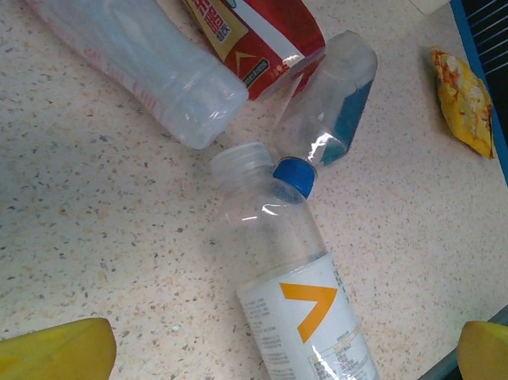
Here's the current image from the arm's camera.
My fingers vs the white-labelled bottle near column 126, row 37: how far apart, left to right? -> left by 8.5 cm
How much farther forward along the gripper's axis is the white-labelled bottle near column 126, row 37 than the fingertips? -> approx. 13.6 cm
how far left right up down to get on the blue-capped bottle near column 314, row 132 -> right by 2.0 cm, up by 1.1 cm
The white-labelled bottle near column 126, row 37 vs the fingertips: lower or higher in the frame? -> higher
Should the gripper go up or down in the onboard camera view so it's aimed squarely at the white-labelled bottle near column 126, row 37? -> up
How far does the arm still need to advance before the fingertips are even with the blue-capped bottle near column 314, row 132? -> approx. 18.2 cm
